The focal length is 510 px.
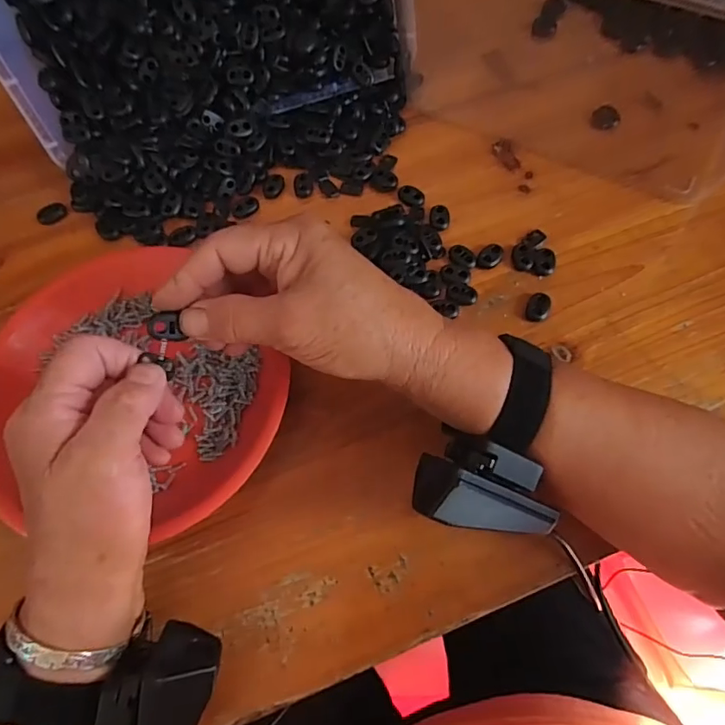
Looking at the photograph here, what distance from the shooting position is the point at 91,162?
393 millimetres

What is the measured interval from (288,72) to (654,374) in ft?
1.15

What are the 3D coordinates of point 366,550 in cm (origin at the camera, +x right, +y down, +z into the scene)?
(0.2, 11.0, 30.0)

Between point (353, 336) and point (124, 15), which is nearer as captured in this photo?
point (353, 336)

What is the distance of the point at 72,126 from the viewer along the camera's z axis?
1.279 ft

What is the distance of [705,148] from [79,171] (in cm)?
48.6

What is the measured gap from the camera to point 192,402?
33.3 cm

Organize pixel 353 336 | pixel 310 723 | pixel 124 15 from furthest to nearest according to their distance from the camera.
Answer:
pixel 310 723 > pixel 124 15 > pixel 353 336

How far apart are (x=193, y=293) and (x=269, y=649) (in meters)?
0.20

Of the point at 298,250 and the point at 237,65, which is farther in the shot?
the point at 237,65

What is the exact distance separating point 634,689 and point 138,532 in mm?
427

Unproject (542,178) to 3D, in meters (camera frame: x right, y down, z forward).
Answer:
(0.142, -0.145, 0.397)

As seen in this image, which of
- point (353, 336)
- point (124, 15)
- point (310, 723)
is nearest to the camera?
point (353, 336)

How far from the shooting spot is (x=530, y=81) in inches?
17.07

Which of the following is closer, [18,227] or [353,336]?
[353,336]

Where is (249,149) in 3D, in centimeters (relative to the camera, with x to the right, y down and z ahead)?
(-9.0, -16.8, 40.0)

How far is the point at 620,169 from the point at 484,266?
0.14 meters

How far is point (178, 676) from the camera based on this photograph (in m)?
0.21

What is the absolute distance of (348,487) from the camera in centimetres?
31.5

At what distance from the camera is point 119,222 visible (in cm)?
39.2

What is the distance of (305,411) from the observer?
1.083 feet

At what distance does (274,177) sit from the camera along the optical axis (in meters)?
0.40

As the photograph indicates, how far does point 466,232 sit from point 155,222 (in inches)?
9.42
